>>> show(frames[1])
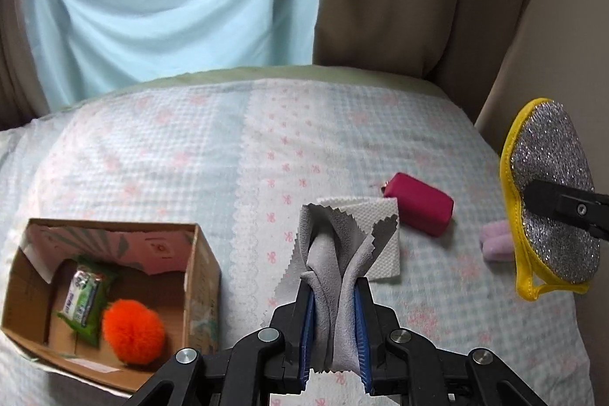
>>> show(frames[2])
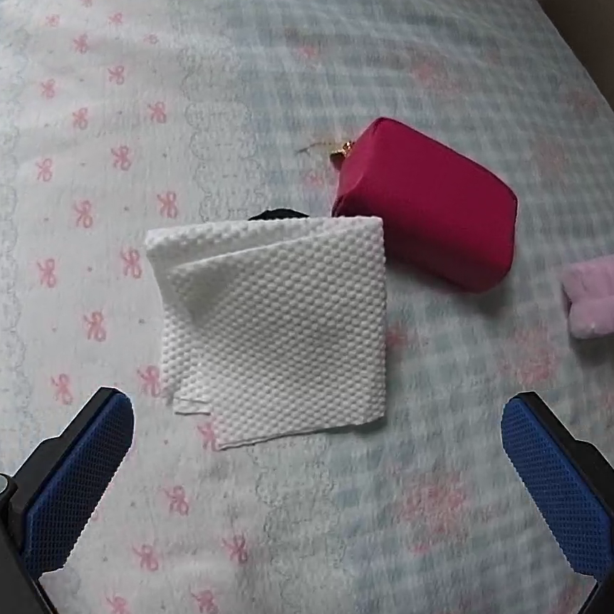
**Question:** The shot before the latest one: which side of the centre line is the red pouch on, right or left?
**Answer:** right

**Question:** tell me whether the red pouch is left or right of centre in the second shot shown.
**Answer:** right

